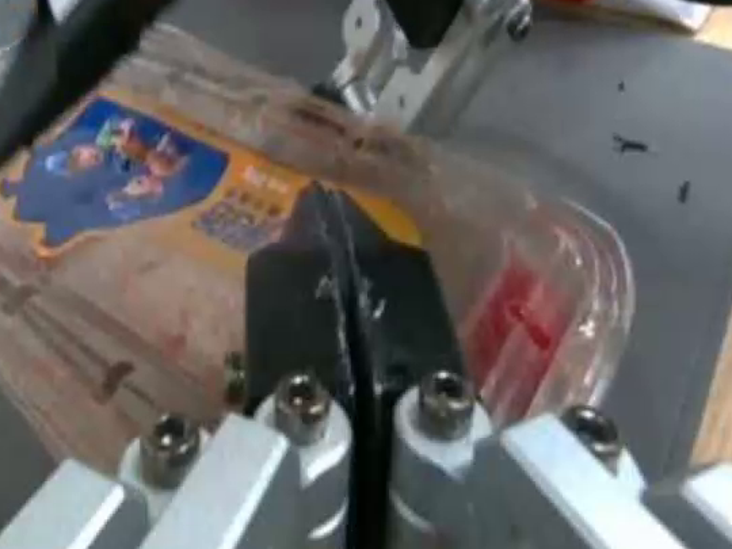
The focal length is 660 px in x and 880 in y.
From where this photo was taken, how far away is pixel (x=729, y=231)? I need it in centimetres.
Answer:
Approximately 22.3cm.
Along the viewing direction, how far away is pixel (x=433, y=76)? I need it in centimetres.
Answer:
Approximately 17.7cm.
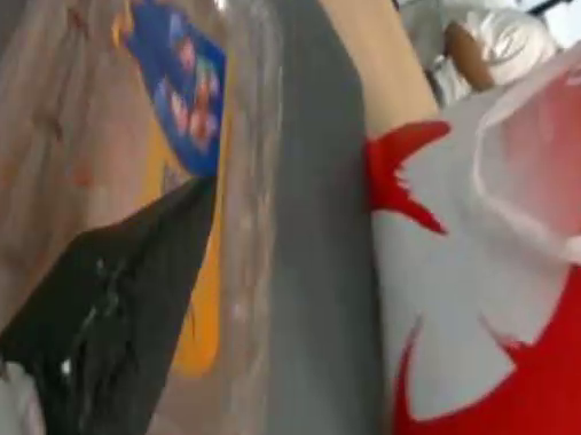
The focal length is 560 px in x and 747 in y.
From where this photo was taken, how far away is pixel (x=266, y=183)? I need it in centimetres.
Answer:
Approximately 31.9cm.
Along the viewing direction, how far away is the takeout bag at (x=547, y=341)? I need it in centimetres.
Answer:
Approximately 29.5cm.
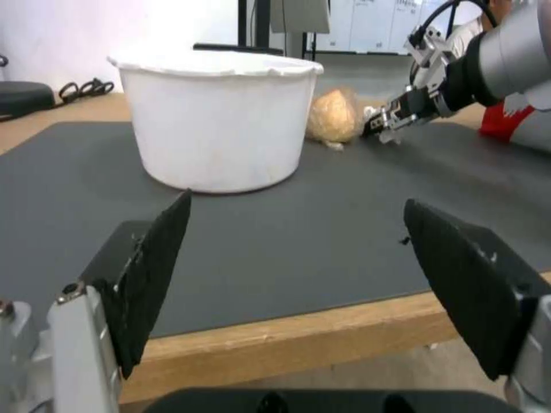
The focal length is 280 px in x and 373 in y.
From where this photo was taken, how far away is the white round bowl at (x=221, y=114)? I need it in centimetres.
Answer:
Approximately 23.2cm.
Along the viewing direction, how far away is pixel (x=285, y=206)? I need it in centimetres.
Answer:
Approximately 25.9cm.
